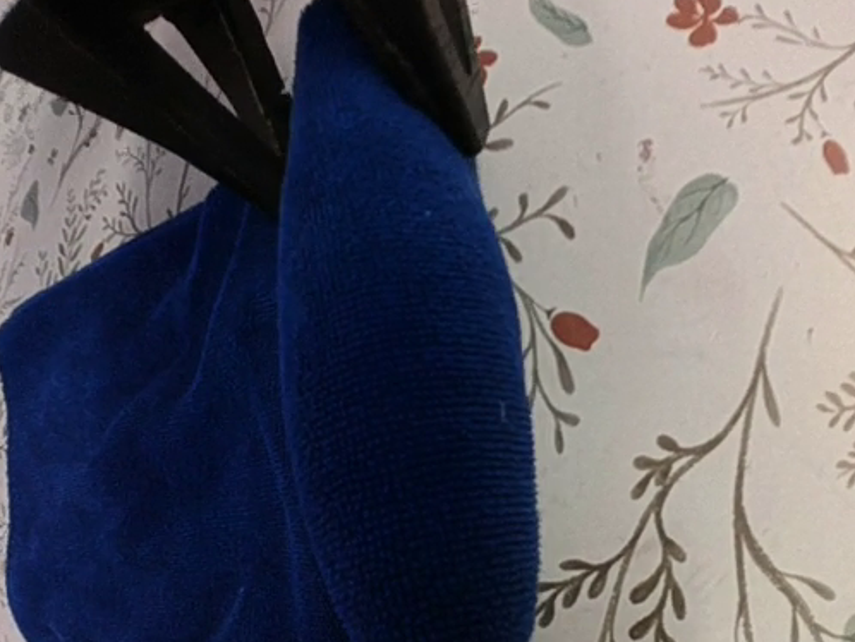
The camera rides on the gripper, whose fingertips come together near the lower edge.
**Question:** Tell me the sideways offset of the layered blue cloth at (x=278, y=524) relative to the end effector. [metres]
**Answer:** Left: 0.040 metres.

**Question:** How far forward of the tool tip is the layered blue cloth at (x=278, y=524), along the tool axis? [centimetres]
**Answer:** 3.5 centimetres.

